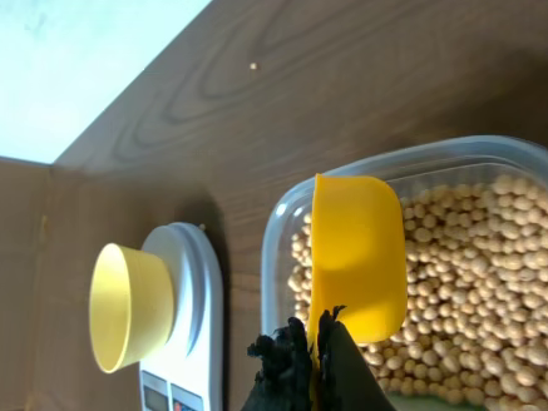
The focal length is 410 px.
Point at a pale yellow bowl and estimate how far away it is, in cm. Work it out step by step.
Pixel: (131, 285)
Endpoints: (131, 249), (131, 362)
Span in the image = 362 - 249 = 113 px
Physical span ~ 9.9 cm
Depth = focal length * physical span / span in the image = 410 * 9.9 / 113 = 35.9 cm
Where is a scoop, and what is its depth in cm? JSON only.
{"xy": [356, 229], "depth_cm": 13.2}
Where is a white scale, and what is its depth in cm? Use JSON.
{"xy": [181, 370], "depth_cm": 39.3}
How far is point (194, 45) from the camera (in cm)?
49.2
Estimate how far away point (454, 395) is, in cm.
16.6
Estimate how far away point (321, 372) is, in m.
0.074
